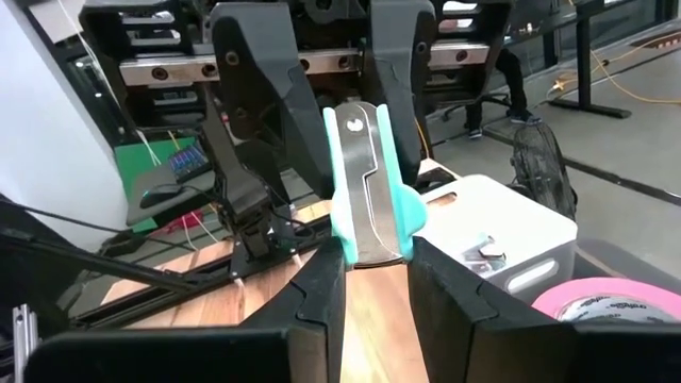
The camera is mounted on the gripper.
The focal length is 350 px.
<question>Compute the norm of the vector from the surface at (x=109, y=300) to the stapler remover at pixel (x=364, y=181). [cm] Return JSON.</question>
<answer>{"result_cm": 78.5}</answer>
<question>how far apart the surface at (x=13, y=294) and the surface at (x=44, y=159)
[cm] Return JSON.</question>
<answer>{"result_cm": 297.8}</answer>
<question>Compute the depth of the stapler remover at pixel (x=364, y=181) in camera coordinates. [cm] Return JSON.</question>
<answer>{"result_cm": 10.9}</answer>
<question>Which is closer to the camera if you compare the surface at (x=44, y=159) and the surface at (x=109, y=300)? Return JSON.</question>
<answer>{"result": "surface at (x=109, y=300)"}</answer>
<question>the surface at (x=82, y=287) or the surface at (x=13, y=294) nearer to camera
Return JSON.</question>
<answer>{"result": "surface at (x=13, y=294)"}</answer>
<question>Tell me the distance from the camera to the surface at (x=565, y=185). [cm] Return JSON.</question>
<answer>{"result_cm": 156.7}</answer>
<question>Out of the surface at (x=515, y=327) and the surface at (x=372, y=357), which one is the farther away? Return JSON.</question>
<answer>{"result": "surface at (x=372, y=357)"}</answer>
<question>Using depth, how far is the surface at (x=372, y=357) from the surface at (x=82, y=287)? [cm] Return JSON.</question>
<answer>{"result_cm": 328.2}</answer>
